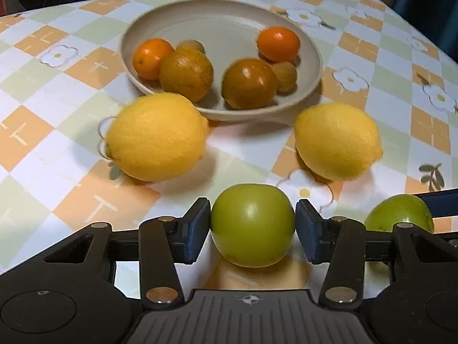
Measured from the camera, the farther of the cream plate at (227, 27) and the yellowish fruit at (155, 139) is the cream plate.
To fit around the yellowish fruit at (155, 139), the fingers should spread 6.1 centimeters.
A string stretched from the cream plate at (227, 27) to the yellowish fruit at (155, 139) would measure 21.0 centimeters.
